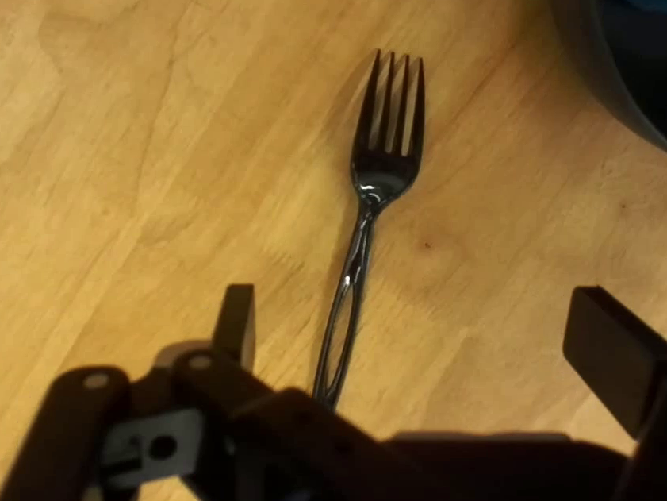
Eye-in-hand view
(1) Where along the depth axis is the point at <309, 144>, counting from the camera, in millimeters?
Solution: The camera is 243 mm from the point at <309, 144>.
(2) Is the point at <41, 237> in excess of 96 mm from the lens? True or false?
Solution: True.
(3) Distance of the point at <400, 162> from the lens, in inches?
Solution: The point at <400, 162> sits about 9.3 in away.
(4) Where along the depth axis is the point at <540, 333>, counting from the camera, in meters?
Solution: Depth: 0.291 m.
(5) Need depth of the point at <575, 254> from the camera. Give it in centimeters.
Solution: 28.1 cm, roughly.
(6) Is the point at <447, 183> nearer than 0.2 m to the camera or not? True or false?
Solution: False.
